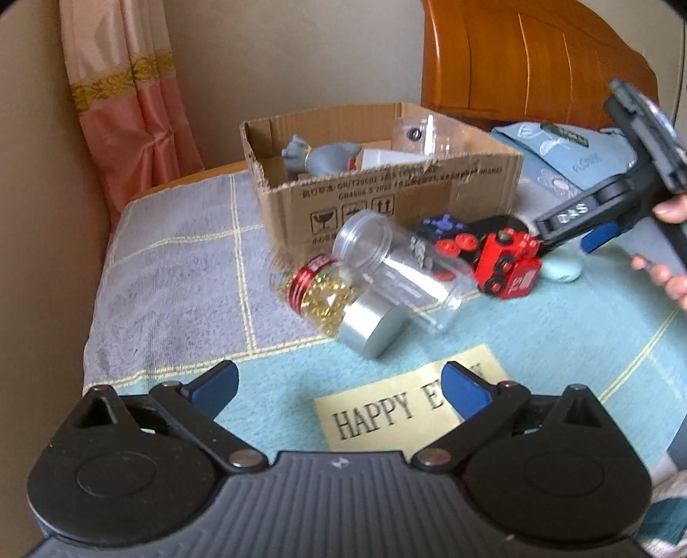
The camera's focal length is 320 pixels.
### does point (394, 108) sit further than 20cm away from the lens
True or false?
true

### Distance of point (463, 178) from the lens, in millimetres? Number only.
252

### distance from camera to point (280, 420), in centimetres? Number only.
16.9

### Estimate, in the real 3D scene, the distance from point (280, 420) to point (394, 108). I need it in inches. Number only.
17.8

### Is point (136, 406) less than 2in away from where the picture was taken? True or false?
false

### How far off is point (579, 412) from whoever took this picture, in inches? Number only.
2.8

